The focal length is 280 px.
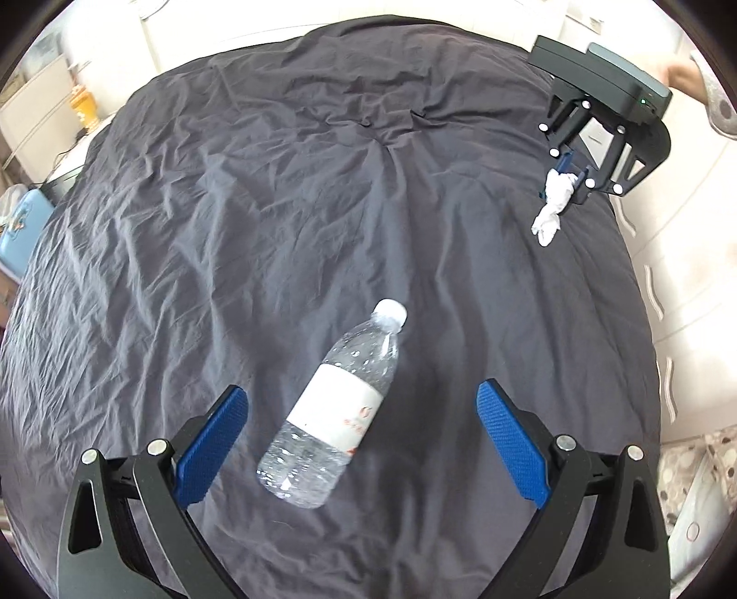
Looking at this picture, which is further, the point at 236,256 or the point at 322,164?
the point at 322,164

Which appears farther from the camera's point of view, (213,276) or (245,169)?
(245,169)

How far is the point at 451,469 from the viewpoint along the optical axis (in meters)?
0.22

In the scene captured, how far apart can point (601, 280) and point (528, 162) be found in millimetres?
251

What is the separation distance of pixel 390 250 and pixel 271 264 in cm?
14.0

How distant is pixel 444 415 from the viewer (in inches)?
9.60

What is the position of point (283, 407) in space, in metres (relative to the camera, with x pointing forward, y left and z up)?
(0.253, 0.081, -0.094)

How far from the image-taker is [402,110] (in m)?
0.43

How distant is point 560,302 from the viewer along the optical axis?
11.27 inches

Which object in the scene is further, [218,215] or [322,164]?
[322,164]

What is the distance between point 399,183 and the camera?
1.200ft

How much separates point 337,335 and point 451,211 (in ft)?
0.72

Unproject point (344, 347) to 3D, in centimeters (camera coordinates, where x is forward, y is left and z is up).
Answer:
(24.5, 2.0, -3.3)

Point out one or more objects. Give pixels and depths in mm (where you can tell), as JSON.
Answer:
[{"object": "clear plastic bottle", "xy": [336, 406]}, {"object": "dark grey bedsheet", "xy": [322, 184], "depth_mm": 374}]

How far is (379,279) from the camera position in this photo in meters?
0.31

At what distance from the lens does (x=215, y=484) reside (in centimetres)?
21.3

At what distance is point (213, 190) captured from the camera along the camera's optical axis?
368mm

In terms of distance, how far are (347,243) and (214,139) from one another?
15.89 inches
